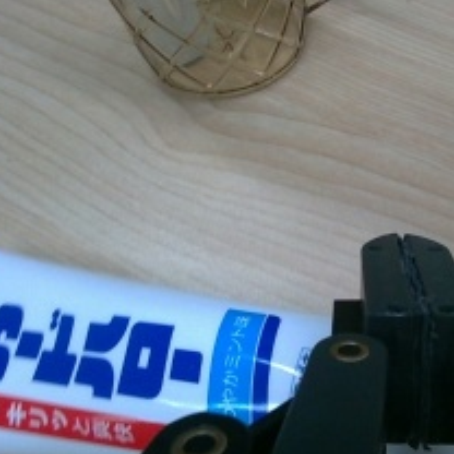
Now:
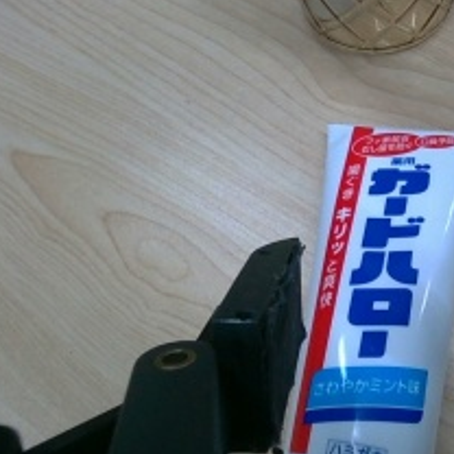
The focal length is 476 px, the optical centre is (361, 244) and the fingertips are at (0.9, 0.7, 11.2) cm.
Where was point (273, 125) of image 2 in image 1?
[102, 180]
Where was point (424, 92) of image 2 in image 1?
[271, 134]
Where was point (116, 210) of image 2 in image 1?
out of view
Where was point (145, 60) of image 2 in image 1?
out of view
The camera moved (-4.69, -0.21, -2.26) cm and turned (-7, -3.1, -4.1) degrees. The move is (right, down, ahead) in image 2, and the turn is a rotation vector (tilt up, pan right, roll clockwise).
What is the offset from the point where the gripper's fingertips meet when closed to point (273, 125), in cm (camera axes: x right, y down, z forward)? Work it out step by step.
In image 1: (102, 180)
Lens distortion: small
Without the rotation = (102, 180) rotated by (7, 3.1, 4.1) degrees = (135, 105)
Shift in x = 135 - 273 = -138 px
Pixels from centre = 135 - 361 = -226 px
Depth = (focal length * move right - pixels from centre * move ahead) / shift = (476 * (-4.69) - (-226) * (-2.26)) / (-138) = (-2232.44 - 510.76) / (-138) = -2743.2 / (-138) = 19.9 cm
Right of the camera = (x - centre x) * depth / focal length = (273 - 361) * 19.9 / 476 = -3.7 cm
Down from the camera = (y - centre y) * depth / focal length = (125 - 244) * 19.9 / 476 = -5.0 cm
From the fingertips = (right, down, depth) - fingertips = (-3.7, -5.0, 19.9) - (0.9, 0.7, 11.2) = (-4.6, -5.7, 8.7) cm
Between the fingers? no
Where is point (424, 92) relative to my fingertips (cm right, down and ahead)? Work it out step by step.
In image 1: (271, 134)
Lens distortion: small
Without the rotation = (271, 134) rotated by (7, 3.1, 4.1) degrees = (305, 66)
Shift in x = 305 - 424 = -119 px
Pixels from centre = 305 - 361 = -56 px
Depth = (focal length * move right - pixels from centre * move ahead) / shift = (476 * (-4.69) - (-56) * (-2.26)) / (-119) = (-2232.44 - 126.56) / (-119) = -2359 / (-119) = 19.8 cm
Right of the camera = (x - centre x) * depth / focal length = (424 - 361) * 19.8 / 476 = 2.6 cm
Down from the camera = (y - centre y) * depth / focal length = (92 - 244) * 19.8 / 476 = -6.3 cm
From the fingertips = (right, down, depth) - fingertips = (2.6, -6.3, 19.8) - (0.9, 0.7, 11.2) = (1.7, -7.0, 8.6) cm
Between the fingers? no
